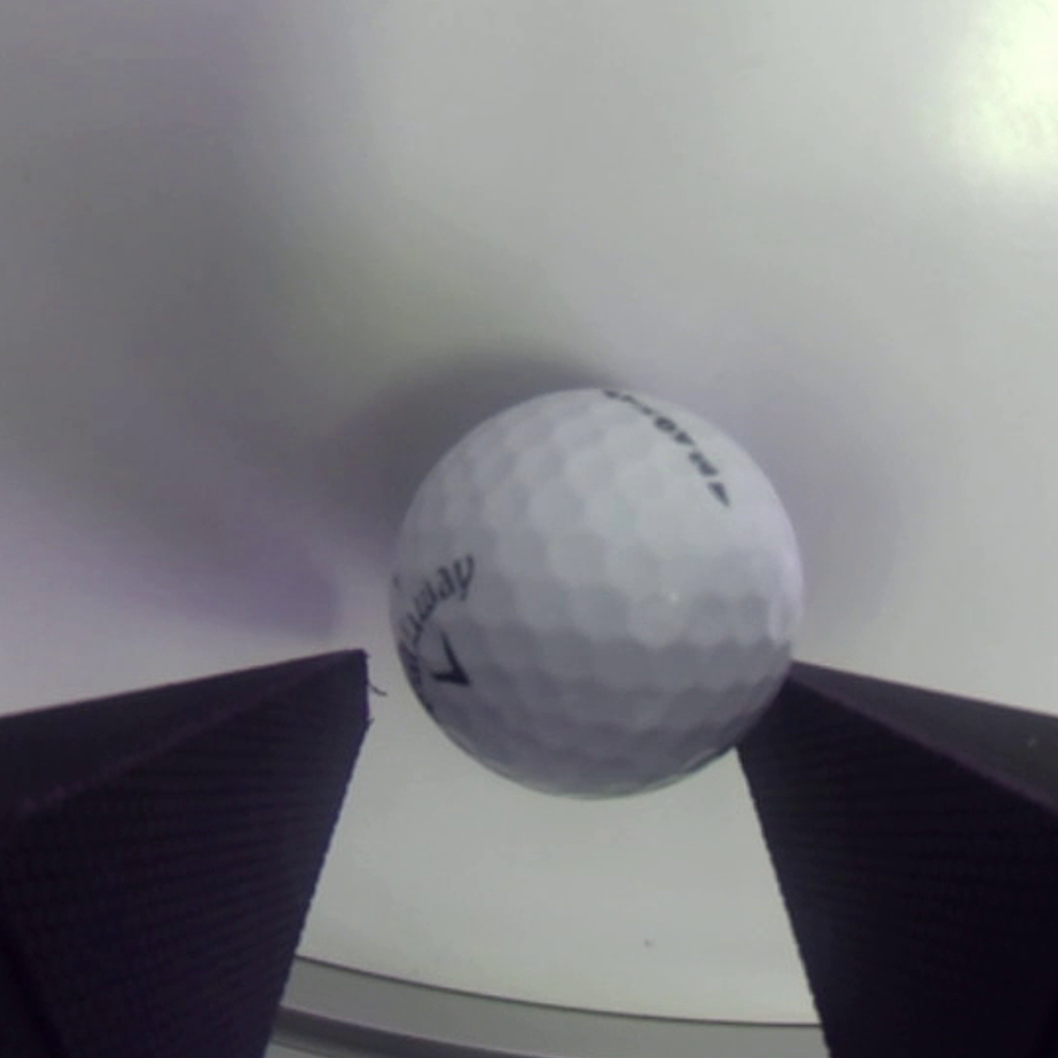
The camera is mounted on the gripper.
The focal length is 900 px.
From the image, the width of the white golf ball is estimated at 1.9 inches.
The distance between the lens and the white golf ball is 3.8 inches.
